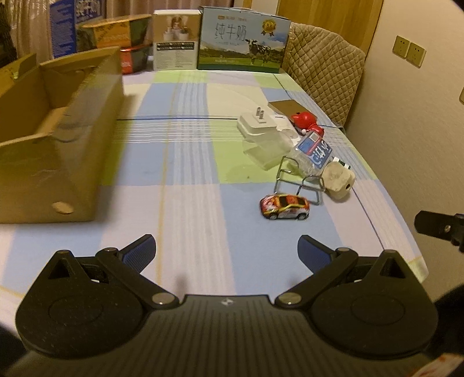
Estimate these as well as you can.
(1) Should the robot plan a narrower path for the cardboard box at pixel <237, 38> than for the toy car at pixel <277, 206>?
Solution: No
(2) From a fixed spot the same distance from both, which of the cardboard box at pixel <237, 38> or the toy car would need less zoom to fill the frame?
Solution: The cardboard box
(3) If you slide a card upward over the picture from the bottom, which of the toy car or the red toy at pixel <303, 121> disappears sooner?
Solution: The toy car
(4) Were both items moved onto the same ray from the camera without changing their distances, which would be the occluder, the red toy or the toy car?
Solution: The toy car
